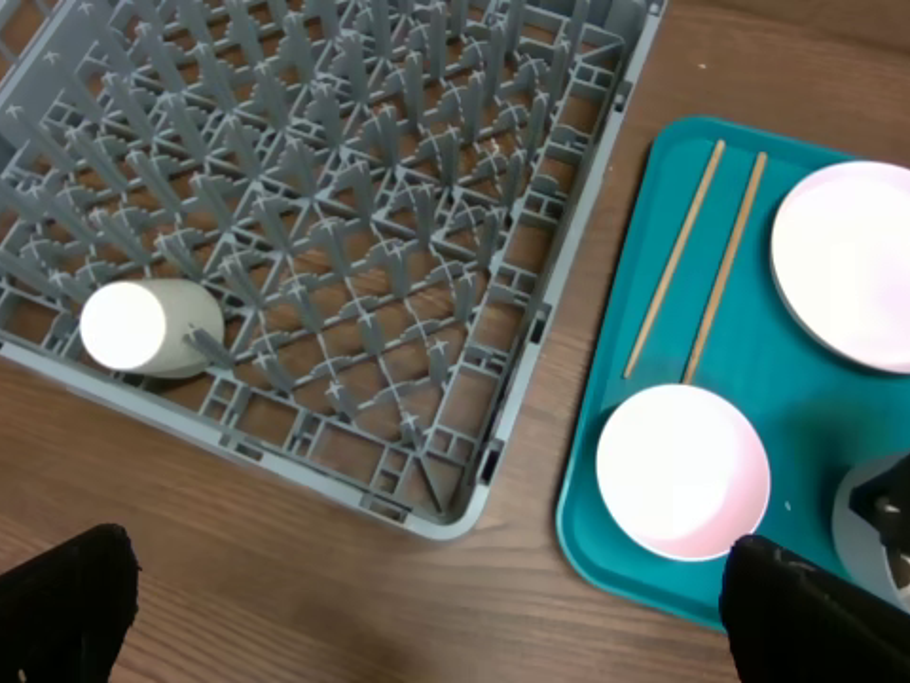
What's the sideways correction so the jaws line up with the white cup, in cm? 18.1 centimeters left.
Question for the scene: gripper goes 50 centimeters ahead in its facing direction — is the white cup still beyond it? No.
